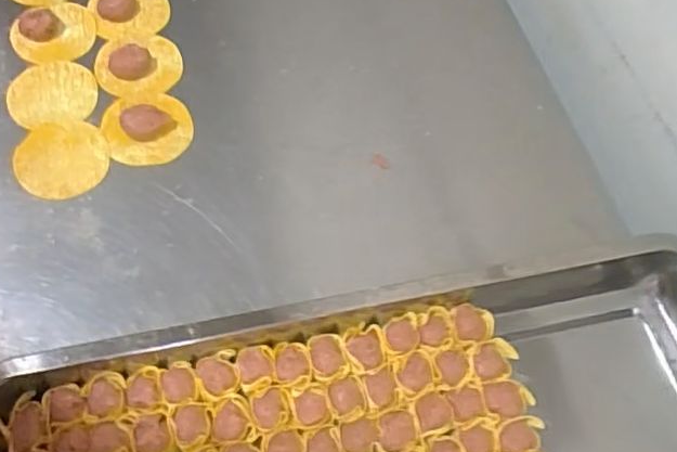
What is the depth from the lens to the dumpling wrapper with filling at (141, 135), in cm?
61.7
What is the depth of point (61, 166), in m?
0.61
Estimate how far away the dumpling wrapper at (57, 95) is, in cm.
63.9
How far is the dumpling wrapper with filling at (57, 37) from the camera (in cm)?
66.7
